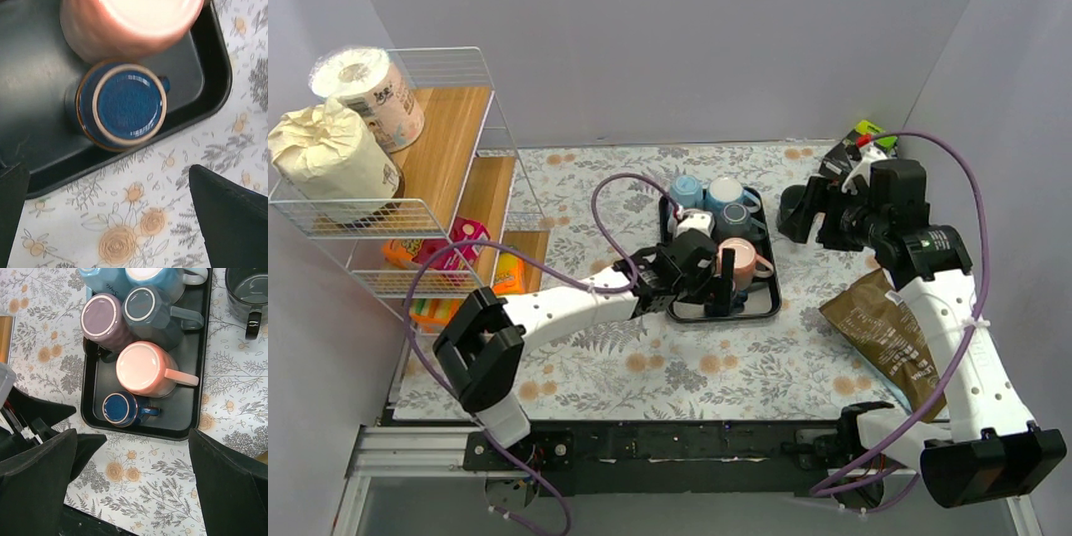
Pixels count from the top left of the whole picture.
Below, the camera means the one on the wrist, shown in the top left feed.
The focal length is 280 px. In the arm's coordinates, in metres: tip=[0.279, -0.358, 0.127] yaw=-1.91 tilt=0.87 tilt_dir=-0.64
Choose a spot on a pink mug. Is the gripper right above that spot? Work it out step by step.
Pink mug: pixel (134, 1)
Going straight down, the gripper lands at: (72, 150)
Error right in the image ~ 0.018 m
Error up in the image ~ 0.096 m
Image right, in the arm's axes = (cos(yaw), sin(yaw)) = (cos(-1.91), sin(-1.91)) = (-0.333, -0.943)
Image up, in the arm's axes = (-sin(yaw), cos(yaw)) = (0.943, -0.333)
Move = error right * image right + error up * image up = 0.018 * (-0.333, -0.943) + 0.096 * (0.943, -0.333) = (0.085, -0.049) m
Target = tip + move = (0.279, -0.358) + (0.085, -0.049) = (0.364, -0.407) m
Length of the move = sqrt(0.085**2 + (-0.049)**2) = 0.098 m
Lined up (within 0.02 m)? 0.098 >= 0.02, so no
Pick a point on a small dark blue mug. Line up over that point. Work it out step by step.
Small dark blue mug: pixel (122, 103)
Going straight down, the gripper lands at: (72, 150)
Error right in the image ~ 0.016 m
Error up in the image ~ 0.038 m
Image right, in the arm's axes = (cos(yaw), sin(yaw)) = (cos(-1.91), sin(-1.91)) = (-0.333, -0.943)
Image up, in the arm's axes = (-sin(yaw), cos(yaw)) = (0.943, -0.333)
Move = error right * image right + error up * image up = 0.016 * (-0.333, -0.943) + 0.038 * (0.943, -0.333) = (0.031, -0.028) m
Target = tip + move = (0.279, -0.358) + (0.031, -0.028) = (0.310, -0.386) m
Length of the move = sqrt(0.031**2 + (-0.028)**2) = 0.042 m
Already lined up (within 0.02 m)? 0.042 >= 0.02, so no
